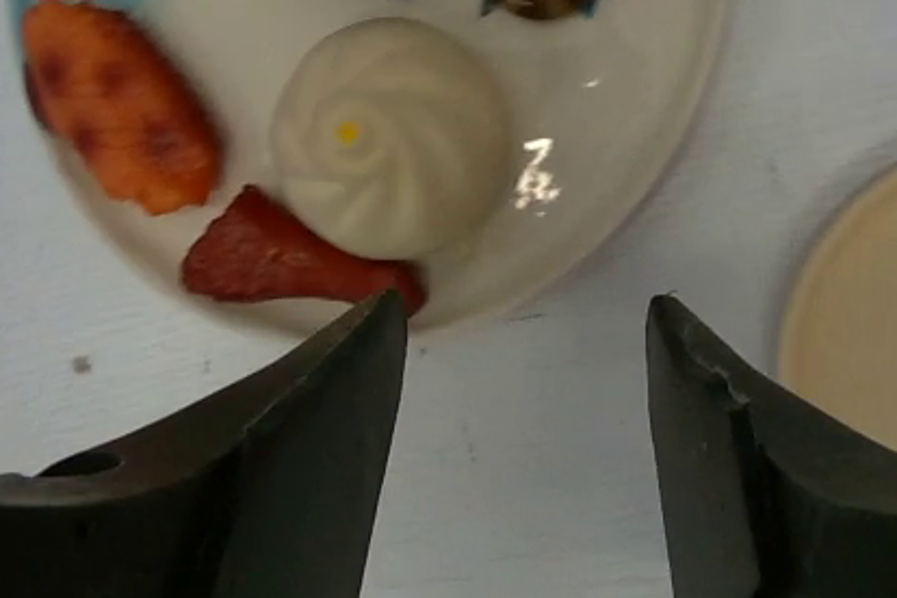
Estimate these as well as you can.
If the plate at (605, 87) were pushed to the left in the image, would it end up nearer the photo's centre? yes
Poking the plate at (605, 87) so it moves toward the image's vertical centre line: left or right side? right
